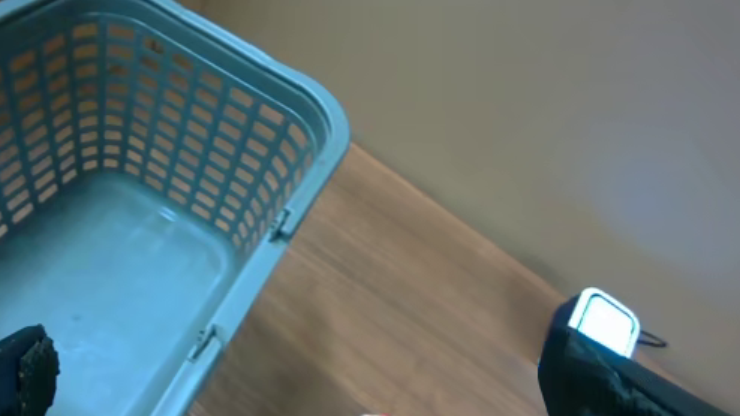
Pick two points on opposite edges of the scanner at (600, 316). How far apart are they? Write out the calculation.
Actual span ≈ 9.3 cm
Edges: (576, 303), (637, 338)
Apparent span = sqrt((637 - 576)^2 + (338 - 303)^2) = 70 px
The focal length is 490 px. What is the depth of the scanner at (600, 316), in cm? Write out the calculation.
Depth = focal length * actual span / apparent span = 490 * 9.3 / 70 = 65.1 cm
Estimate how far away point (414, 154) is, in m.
0.832
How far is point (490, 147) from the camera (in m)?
0.750
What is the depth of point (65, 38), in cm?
45.5
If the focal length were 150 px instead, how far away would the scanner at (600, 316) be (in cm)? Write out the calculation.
Depth = focal length * actual span / apparent span = 150 * 9.3 / 70 = 19.9 cm
